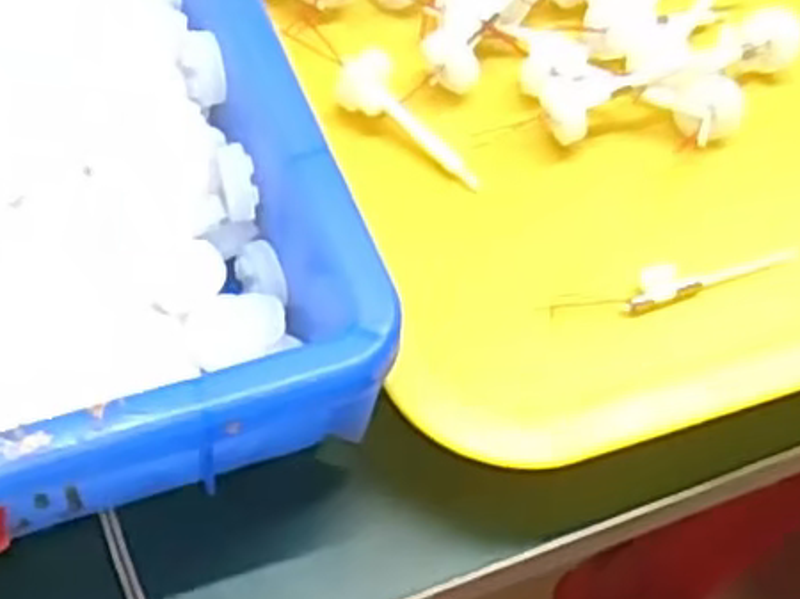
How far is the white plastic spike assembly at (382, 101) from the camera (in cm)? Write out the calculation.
Opposite edges: (368, 49), (473, 191)
True size ≈ 5.5 cm
Apparent size = √((473 − 368)² + (191 − 49)²) = 177 px
Focal length ≈ 1140 px
Distance from the camera = focal length × true size / apparent size = 1140 × 5.5 / 177 = 35.4 cm
